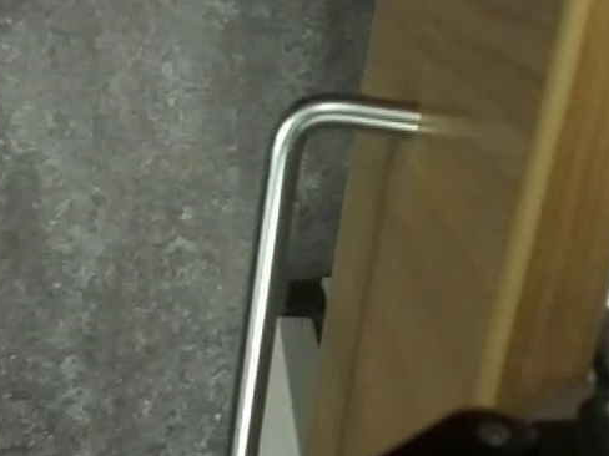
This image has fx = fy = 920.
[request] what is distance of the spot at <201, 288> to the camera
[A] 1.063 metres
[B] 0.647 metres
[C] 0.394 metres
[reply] [A] 1.063 metres
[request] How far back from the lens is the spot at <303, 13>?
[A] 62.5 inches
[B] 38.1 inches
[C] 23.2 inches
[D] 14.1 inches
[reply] [B] 38.1 inches
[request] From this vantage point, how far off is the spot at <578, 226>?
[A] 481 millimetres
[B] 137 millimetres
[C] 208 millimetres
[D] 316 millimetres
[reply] [B] 137 millimetres
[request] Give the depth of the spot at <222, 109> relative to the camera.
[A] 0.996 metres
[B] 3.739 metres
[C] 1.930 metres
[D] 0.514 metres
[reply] [A] 0.996 metres
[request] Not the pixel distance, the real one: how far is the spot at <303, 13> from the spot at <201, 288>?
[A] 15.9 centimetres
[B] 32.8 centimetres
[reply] [B] 32.8 centimetres
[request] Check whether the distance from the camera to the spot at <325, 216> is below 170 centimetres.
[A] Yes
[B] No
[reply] [A] Yes
